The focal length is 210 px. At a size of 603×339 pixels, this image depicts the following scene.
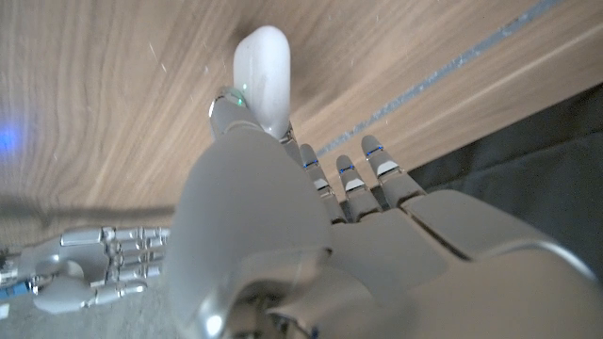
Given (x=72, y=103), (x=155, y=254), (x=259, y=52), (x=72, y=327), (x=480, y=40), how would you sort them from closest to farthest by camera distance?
(x=259, y=52), (x=72, y=103), (x=480, y=40), (x=155, y=254), (x=72, y=327)

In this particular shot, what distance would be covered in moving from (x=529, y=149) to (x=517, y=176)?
5.0 centimetres

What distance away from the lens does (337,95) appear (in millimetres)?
255

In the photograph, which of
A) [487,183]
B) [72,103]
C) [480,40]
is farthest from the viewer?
[487,183]

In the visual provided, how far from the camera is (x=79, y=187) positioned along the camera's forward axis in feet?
1.042

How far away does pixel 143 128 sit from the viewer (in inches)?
9.55

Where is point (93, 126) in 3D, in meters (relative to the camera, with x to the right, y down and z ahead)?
(-0.220, -0.048, 0.227)

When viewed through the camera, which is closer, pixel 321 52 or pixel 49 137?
pixel 321 52

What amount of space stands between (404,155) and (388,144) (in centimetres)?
7.8

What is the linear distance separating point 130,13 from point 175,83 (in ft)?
0.189

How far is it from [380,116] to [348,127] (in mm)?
47

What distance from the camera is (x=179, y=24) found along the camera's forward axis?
162mm

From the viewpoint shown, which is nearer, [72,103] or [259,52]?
[259,52]

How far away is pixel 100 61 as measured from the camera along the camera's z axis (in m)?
0.174

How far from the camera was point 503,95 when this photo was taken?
31.6 cm

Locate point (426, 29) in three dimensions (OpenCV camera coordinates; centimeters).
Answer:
(12.6, -13.0, 20.3)

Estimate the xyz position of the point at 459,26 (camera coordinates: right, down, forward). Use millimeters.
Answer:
(160, -135, 207)

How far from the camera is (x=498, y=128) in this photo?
1.327 feet

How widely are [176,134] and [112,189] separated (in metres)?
0.182

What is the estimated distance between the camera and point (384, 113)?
0.300 meters

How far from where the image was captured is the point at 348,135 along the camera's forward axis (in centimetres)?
32.8

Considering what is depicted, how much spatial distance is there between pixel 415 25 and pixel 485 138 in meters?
0.371

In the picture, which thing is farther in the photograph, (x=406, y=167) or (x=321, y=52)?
(x=406, y=167)
